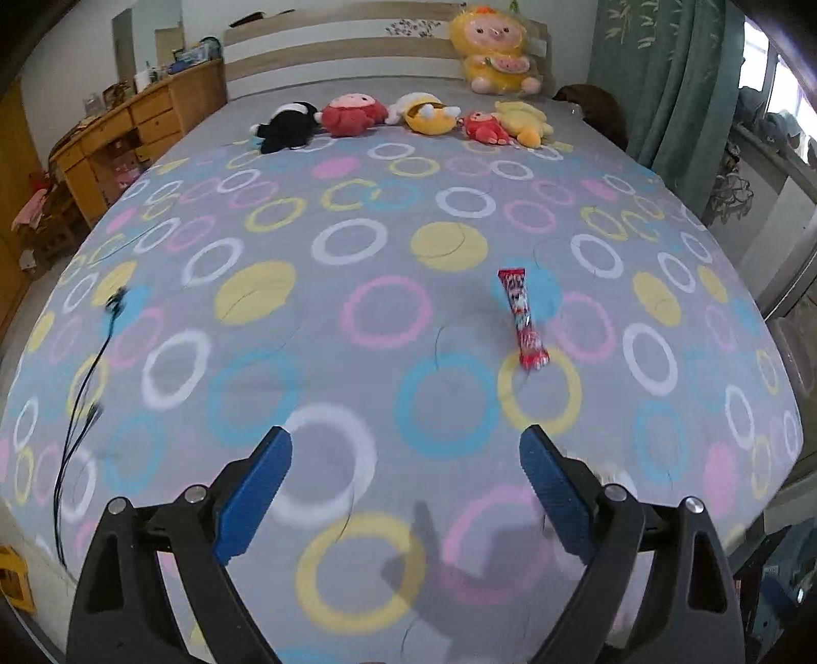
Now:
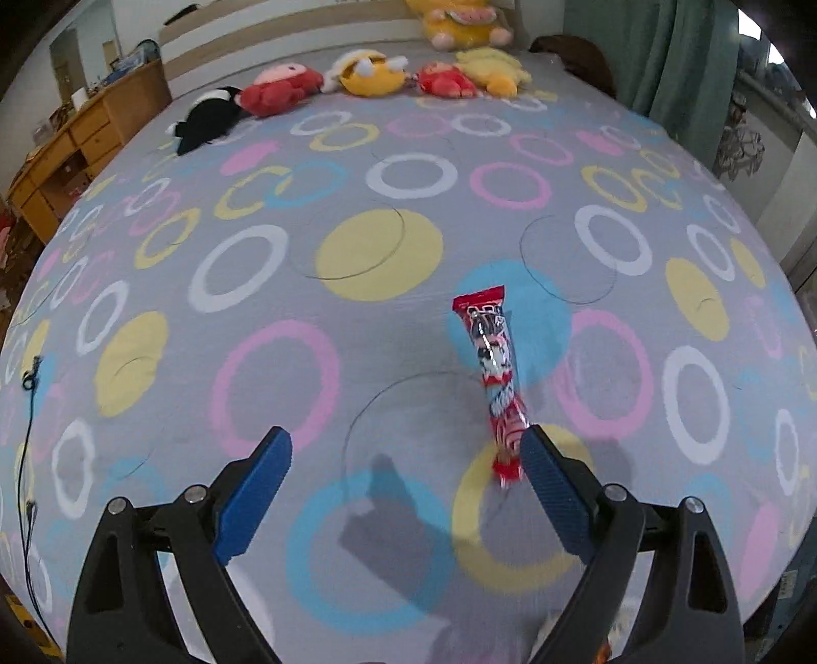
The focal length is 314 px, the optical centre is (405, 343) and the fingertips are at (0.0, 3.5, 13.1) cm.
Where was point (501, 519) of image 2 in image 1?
[525, 388]
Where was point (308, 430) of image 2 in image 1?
[411, 334]
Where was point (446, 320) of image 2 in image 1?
[491, 285]
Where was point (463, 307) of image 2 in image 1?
[503, 275]
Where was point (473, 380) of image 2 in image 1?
[507, 316]
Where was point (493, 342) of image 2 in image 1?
[520, 292]
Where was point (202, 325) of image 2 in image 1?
[327, 272]
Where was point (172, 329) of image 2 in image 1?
[299, 273]
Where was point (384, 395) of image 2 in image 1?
[457, 318]
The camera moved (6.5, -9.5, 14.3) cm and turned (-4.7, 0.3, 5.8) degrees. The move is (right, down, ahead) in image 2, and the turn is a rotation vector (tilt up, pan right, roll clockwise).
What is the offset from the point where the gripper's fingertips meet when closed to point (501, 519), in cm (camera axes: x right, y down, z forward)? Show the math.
In image 1: (525, 388)
Lens distortion: too large to triangulate
Estimated depth: about 15.7 cm
Right of the camera: about 5.7 cm
Down from the camera: about 10.3 cm
Offset = (right, down, depth) - fingertips = (5.7, 10.3, 15.7) - (0.0, 3.5, 13.1) = (5.7, 6.8, 2.6) cm
If I closed now, would that point be between the fingertips? no
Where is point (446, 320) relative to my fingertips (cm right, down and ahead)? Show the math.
In image 1: (491, 285)
Lens distortion: too large to triangulate
Estimated depth: about 22.3 cm
Right of the camera = (x - centre x) * depth / focal length = (446 - 405) * 22.3 / 314 = 2.9 cm
Down from the camera = (y - centre y) * depth / focal length = (320 - 343) * 22.3 / 314 = -1.6 cm
Offset = (right, down, depth) - fingertips = (2.9, -1.6, 22.3) - (0.0, 3.5, 13.1) = (2.9, -5.1, 9.2) cm
If I closed now, would that point be between the fingertips? no
